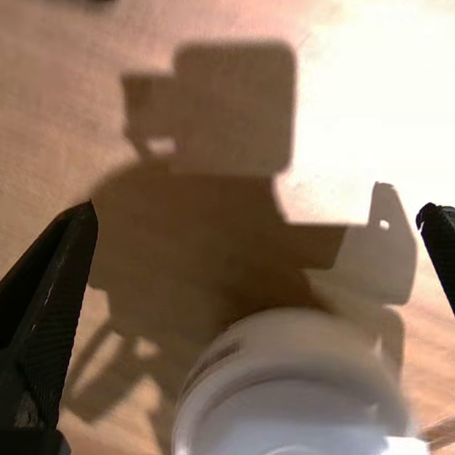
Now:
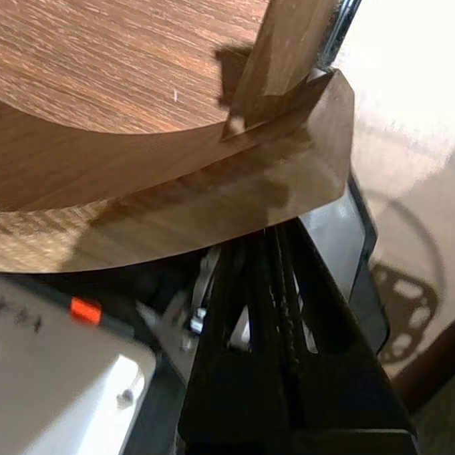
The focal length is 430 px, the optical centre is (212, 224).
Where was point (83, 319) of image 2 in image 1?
out of view
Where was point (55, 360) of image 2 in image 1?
out of view
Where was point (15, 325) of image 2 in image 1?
out of view
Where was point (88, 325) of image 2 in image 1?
out of view
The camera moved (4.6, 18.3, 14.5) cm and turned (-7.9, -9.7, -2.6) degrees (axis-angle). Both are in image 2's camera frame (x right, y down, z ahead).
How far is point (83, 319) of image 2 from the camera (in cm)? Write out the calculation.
In image 1: out of view, so can't triangulate
Depth ≈ 28.9 cm
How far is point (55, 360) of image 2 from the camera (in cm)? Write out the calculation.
In image 1: out of view, so can't triangulate
Depth ≈ 24.5 cm
